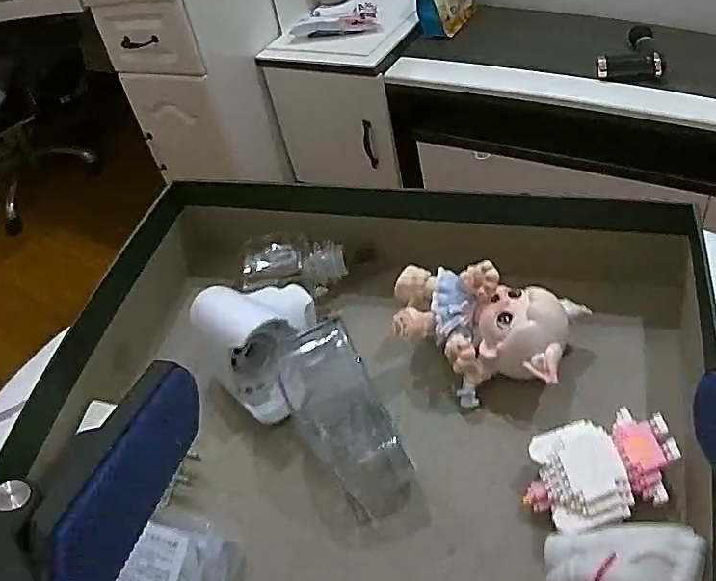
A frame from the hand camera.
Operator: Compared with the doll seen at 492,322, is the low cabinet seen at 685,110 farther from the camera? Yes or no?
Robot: Yes
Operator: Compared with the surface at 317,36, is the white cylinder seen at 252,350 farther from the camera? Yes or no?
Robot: No
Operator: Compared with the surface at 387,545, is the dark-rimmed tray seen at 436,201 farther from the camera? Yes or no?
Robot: Yes
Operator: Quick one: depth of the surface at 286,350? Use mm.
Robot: 234 millimeters, roughly.
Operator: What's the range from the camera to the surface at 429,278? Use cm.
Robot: 26.0 centimeters, roughly.
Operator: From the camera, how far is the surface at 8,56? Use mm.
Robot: The surface at 8,56 sits about 1490 millimeters away.
